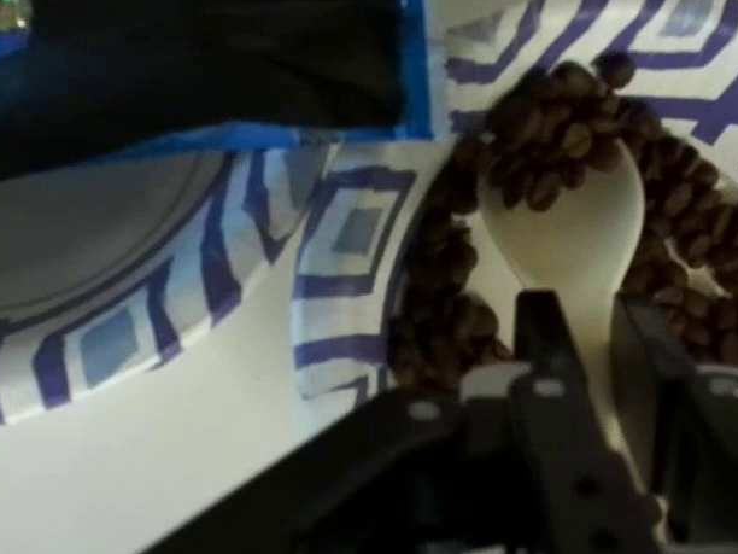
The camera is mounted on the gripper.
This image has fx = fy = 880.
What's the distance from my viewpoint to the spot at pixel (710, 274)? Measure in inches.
8.3 in
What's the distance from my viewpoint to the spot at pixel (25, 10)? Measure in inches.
6.4 in
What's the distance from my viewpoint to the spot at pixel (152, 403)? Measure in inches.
7.5 in
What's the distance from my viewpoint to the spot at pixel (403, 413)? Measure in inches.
4.7 in
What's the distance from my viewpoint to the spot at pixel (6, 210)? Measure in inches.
7.3 in
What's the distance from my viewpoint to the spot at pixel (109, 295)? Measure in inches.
6.8 in
